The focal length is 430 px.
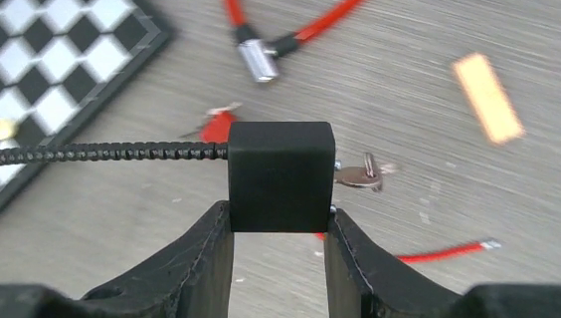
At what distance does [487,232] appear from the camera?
35.6 centimetres

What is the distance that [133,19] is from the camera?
41.3 centimetres

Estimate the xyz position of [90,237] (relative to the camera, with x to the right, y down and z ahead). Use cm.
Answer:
(-18.6, 7.7, 42.1)

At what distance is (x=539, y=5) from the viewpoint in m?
0.37

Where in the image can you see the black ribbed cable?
(64, 156)

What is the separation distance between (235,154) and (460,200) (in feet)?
0.97

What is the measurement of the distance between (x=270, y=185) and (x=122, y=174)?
1.089 feet

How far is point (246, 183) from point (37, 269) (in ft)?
1.29

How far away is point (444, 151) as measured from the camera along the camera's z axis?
36.9 centimetres

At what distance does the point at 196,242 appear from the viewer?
104 mm

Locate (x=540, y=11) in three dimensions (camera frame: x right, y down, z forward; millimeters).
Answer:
(225, -127, 365)

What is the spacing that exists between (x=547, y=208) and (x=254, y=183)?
322mm

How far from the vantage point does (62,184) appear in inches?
17.01

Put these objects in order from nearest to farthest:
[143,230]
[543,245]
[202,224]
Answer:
[202,224] < [543,245] < [143,230]

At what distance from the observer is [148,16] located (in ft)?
1.35

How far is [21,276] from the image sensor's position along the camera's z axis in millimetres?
431

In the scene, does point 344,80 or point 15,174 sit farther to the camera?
point 15,174

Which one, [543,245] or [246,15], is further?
[246,15]
